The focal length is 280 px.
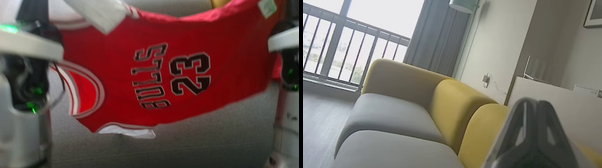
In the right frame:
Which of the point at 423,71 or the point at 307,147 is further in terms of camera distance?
the point at 423,71

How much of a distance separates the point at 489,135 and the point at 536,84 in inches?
20.48

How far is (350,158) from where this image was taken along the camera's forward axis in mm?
1174

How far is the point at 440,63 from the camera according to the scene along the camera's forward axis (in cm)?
337.3

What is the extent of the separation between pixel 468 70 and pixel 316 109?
4.271 ft

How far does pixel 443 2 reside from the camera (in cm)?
329.1

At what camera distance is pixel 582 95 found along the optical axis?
125.1cm

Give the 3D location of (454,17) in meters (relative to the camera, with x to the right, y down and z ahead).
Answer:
(0.023, -0.771, 3.324)

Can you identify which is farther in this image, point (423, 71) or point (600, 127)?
point (423, 71)

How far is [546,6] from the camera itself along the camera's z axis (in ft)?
6.62

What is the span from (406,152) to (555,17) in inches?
57.09

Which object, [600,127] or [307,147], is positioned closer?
[600,127]

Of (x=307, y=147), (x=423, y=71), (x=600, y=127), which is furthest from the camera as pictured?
(x=423, y=71)

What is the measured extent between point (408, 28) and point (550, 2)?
1.82m

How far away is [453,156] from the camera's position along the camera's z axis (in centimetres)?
145.1

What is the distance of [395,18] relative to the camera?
3336 millimetres

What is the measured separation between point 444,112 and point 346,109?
1113mm

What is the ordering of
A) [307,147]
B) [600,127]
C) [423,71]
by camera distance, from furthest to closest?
[423,71] > [307,147] > [600,127]

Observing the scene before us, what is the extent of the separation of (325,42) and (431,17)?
3.564ft

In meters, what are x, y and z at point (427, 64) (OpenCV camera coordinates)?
(-0.266, -0.224, 3.363)

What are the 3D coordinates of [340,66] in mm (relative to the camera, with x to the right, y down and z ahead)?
(-1138, -194, 3304)

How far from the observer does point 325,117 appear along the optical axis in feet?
8.26

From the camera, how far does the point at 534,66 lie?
2.01 meters
